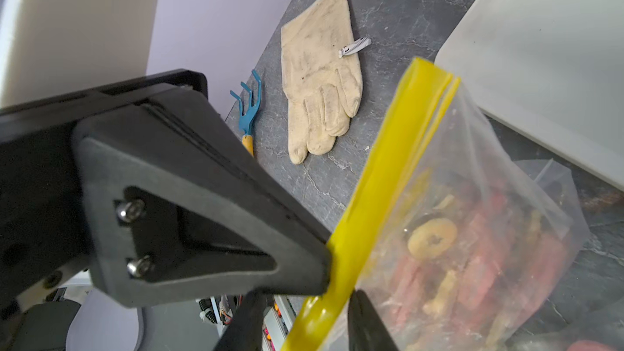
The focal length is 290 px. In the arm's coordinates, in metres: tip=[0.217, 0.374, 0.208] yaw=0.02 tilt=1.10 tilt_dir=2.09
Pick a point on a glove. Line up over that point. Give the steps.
Glove: at (321, 83)
Where the gripper would land: (481, 298)
Offset right in the image ≈ -0.138 m
Offset up in the image ≈ 0.244 m
Image right, in the arm's axes = (cos(yaw), sin(yaw)) = (cos(0.02), sin(0.02)) = (1.000, 0.020)
Image up, in the arm's axes = (-sin(yaw), cos(yaw)) = (-0.020, 1.000)
Move = offset right × image right + offset up × image up = -0.138 × (1.000, 0.020) + 0.244 × (-0.020, 1.000) = (-0.143, 0.241) m
New position = tip + move = (0.217, 0.374) + (-0.143, 0.241) = (0.074, 0.615) m
Length of the move = √((-0.143)² + 0.241²) = 0.280 m
Lined up already (within 0.02 m)? 0.280 ≥ 0.02, so no
